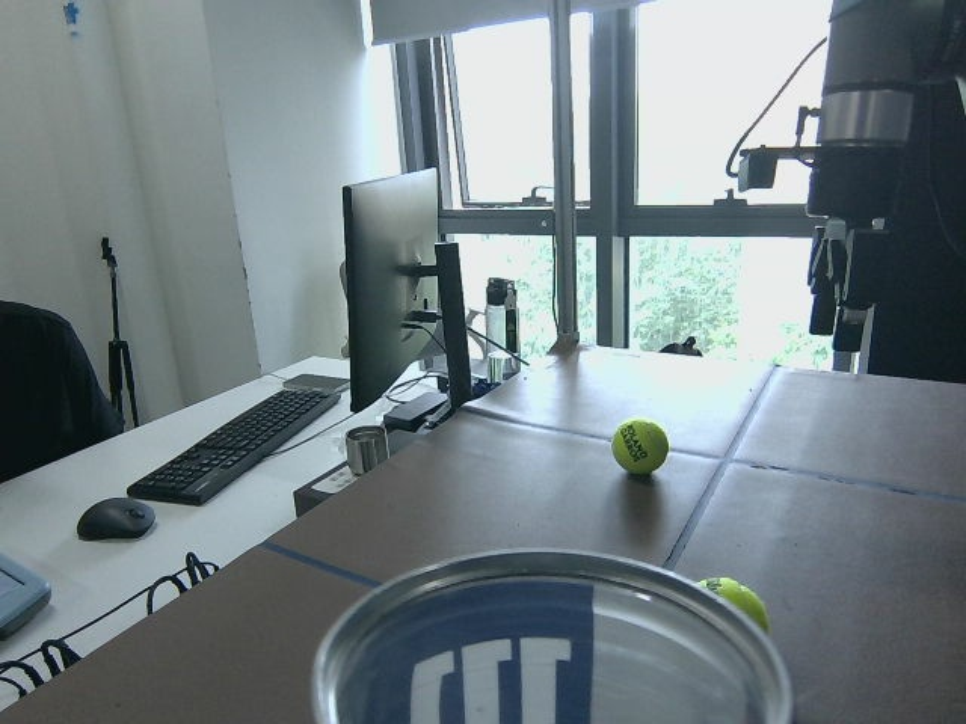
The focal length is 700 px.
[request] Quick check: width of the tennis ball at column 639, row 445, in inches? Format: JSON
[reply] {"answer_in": 2.6}
